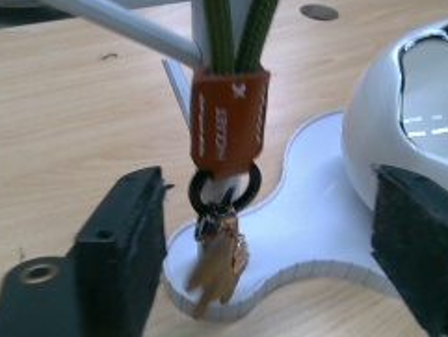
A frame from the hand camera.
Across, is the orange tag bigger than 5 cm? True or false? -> False
